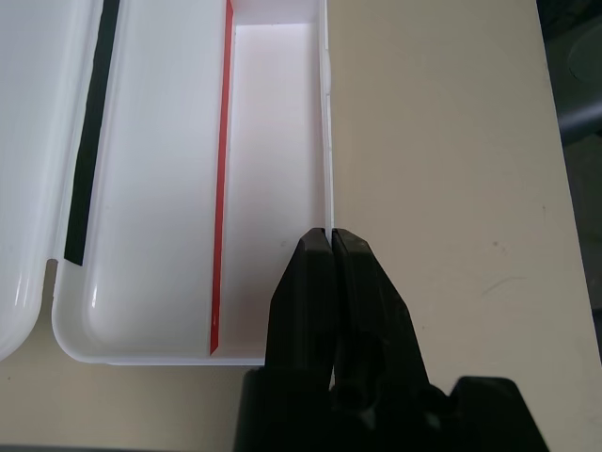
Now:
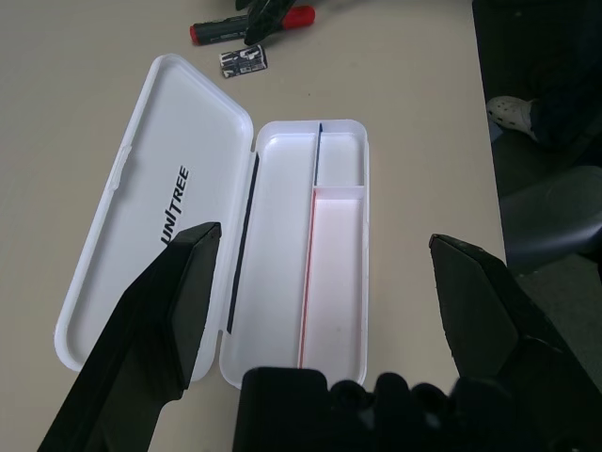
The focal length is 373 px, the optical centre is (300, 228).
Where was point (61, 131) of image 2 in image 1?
out of view
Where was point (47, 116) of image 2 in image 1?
out of view
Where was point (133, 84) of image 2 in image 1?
out of view
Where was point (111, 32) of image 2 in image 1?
out of view
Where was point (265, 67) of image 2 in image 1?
out of view
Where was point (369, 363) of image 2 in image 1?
hidden
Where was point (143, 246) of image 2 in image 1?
out of view
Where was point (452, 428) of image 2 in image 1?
on the gripper
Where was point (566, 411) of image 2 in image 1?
on the gripper
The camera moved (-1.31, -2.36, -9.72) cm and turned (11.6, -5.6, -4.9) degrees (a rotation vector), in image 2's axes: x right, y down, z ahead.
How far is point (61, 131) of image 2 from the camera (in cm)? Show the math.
Match in image 1: out of view, so can't triangulate
Estimated depth ≈ 34.3 cm
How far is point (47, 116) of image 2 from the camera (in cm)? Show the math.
Match in image 1: out of view, so can't triangulate
Estimated depth ≈ 35.5 cm
